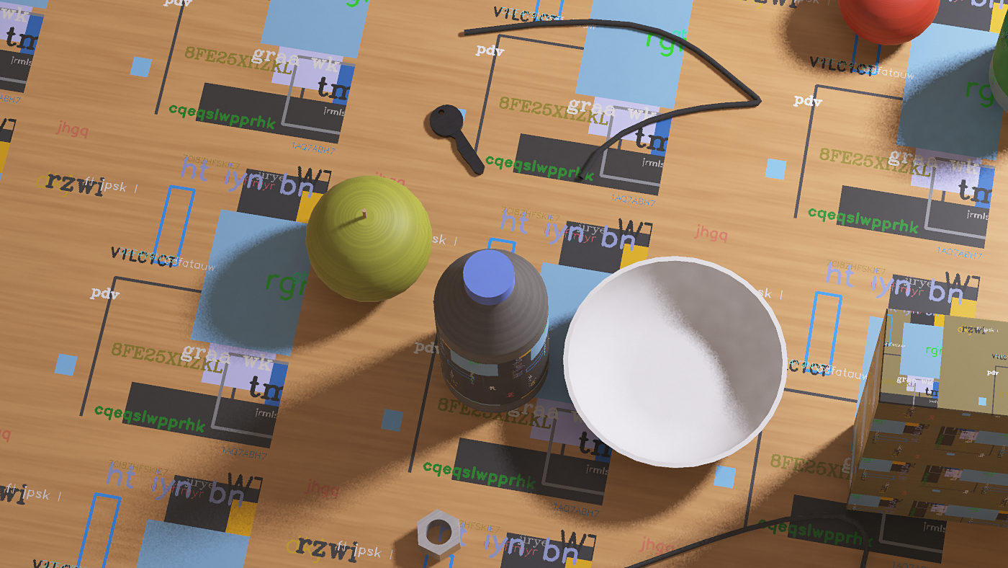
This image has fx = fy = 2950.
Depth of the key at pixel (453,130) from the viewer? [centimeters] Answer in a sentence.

Relative to the camera, the key at pixel (453,130) sits at a depth of 192 centimeters.

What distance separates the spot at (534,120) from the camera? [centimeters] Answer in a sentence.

Looking through the camera, the spot at (534,120) is about 193 centimeters away.

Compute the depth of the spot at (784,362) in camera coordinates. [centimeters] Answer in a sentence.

The range from the camera to the spot at (784,362) is 182 centimeters.

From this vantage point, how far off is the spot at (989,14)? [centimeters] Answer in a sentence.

The spot at (989,14) sits 195 centimeters from the camera.

